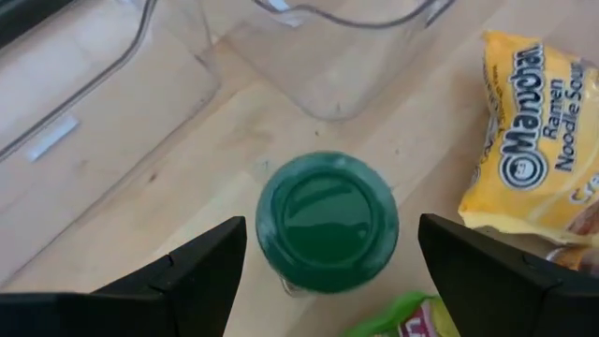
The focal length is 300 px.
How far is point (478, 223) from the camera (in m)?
0.171
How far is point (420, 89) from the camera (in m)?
0.231
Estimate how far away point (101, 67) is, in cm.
23.0
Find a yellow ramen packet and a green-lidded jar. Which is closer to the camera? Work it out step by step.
Yellow ramen packet: pixel (538, 140), depth ≈ 16.6 cm
Green-lidded jar: pixel (327, 222), depth ≈ 9.1 cm
Depths: 9.1 < 16.6
Answer: green-lidded jar
